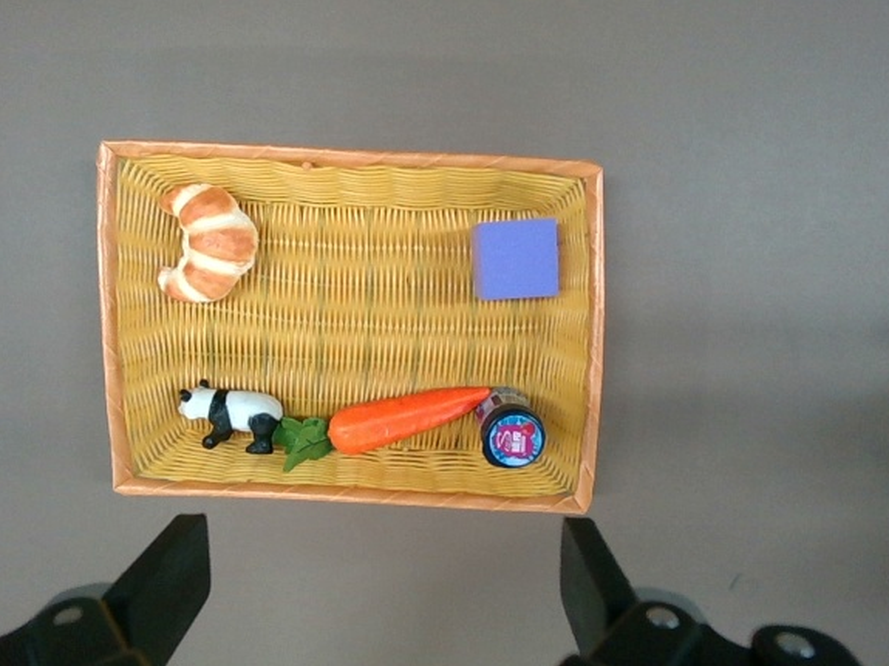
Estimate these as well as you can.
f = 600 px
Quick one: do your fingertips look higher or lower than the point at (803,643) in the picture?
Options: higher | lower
higher
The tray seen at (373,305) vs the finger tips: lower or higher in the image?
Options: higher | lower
higher
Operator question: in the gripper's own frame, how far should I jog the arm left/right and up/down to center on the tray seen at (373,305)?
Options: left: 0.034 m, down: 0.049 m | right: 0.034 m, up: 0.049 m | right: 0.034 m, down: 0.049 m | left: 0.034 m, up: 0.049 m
left: 0.034 m, up: 0.049 m
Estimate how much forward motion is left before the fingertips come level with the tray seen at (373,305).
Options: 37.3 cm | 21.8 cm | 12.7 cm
37.3 cm
